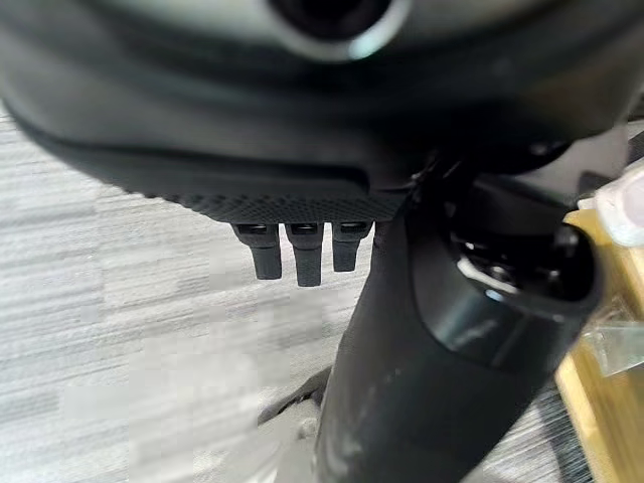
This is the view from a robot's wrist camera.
depth to the spot at pixel (344, 383) - 8.7 cm
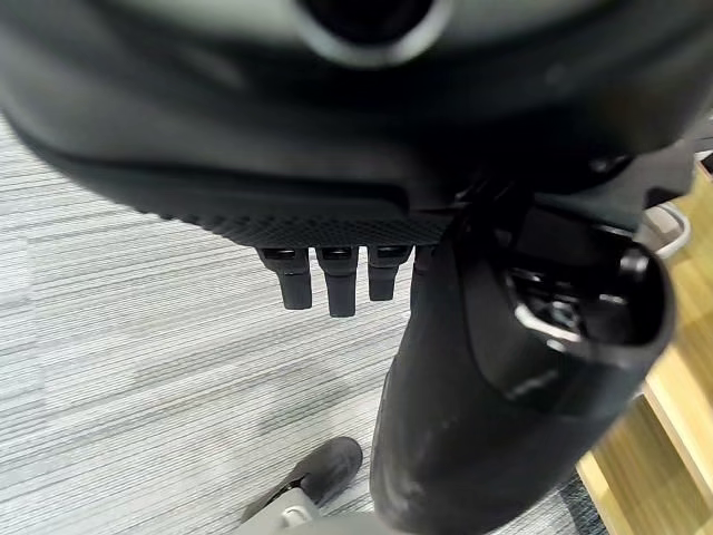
depth to the spot at pixel (95, 307) - 50.6 cm
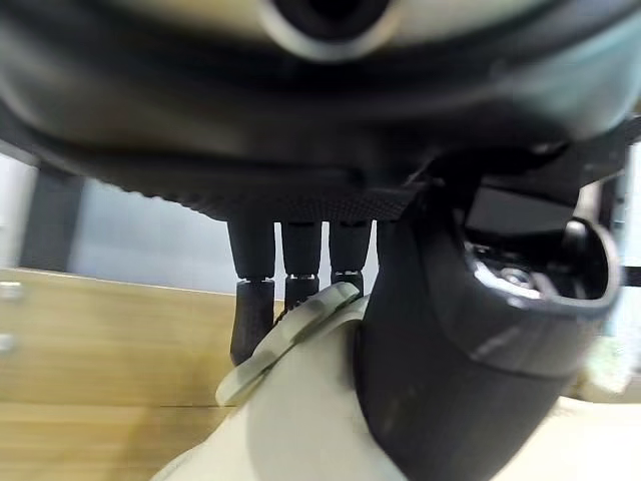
depth to the spot at pixel (100, 69) - 4.4 cm
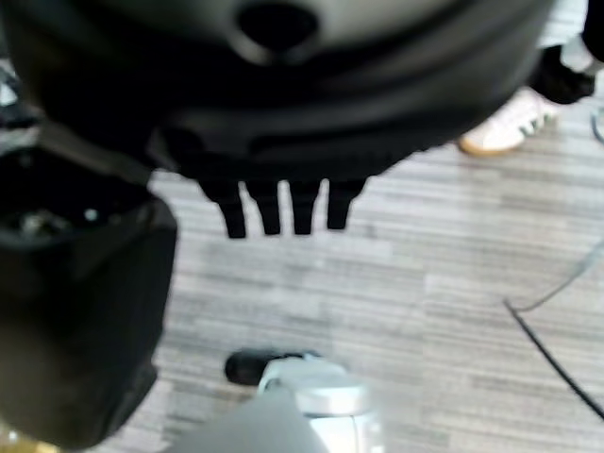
depth to the spot at pixel (367, 433) - 18.7 cm
